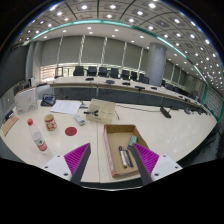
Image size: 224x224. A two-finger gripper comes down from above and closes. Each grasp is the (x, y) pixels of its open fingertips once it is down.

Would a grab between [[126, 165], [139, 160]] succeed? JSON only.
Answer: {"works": false, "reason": "off_balance"}

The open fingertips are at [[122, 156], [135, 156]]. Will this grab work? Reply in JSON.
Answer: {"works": false, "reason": "finger_hits_object"}

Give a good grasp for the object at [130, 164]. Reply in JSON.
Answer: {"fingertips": [[119, 158], [131, 156]]}

